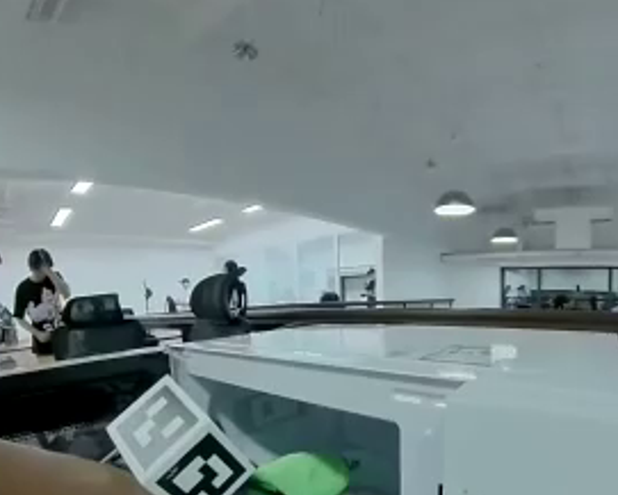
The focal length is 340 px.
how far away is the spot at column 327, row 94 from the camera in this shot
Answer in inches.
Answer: 166.1 in
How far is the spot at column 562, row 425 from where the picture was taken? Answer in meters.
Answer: 0.090 m
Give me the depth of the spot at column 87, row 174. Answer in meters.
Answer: 3.181 m
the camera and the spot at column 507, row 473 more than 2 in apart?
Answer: Yes
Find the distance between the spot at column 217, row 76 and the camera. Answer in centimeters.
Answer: 358.8 cm
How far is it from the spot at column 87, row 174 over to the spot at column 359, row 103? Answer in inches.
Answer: 119.3 in
